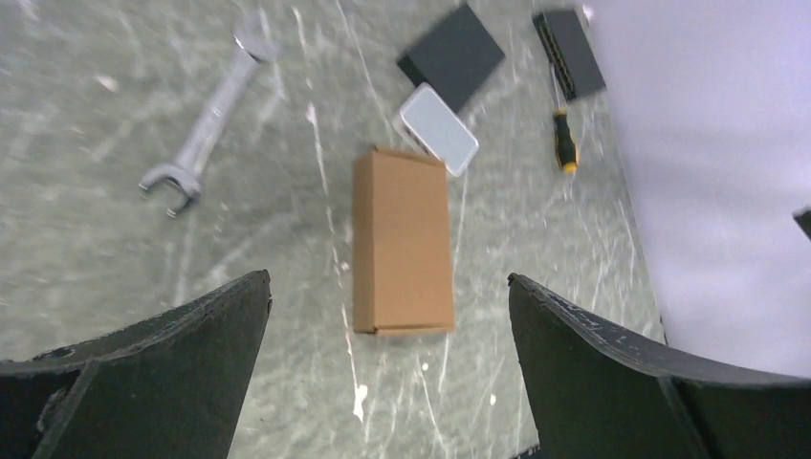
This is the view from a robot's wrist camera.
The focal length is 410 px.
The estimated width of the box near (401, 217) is 10 centimetres.
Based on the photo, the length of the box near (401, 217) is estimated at 18 centimetres.
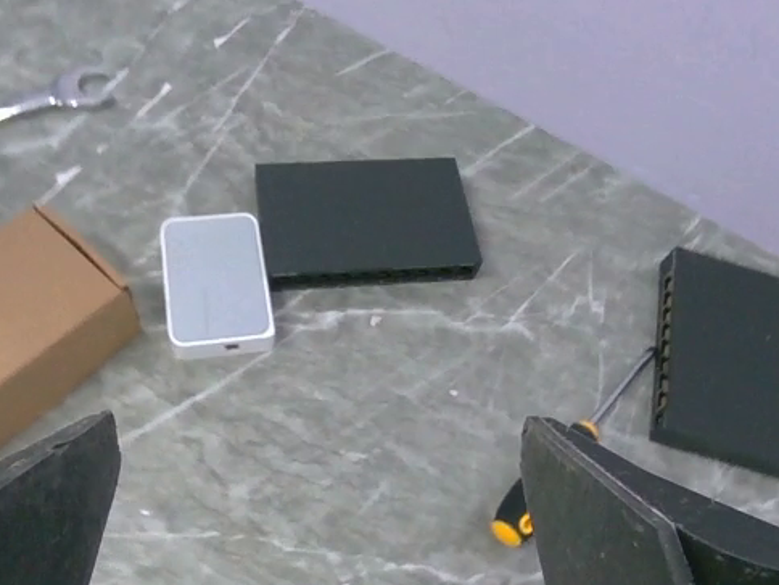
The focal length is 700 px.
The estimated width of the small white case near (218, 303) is 7 centimetres.
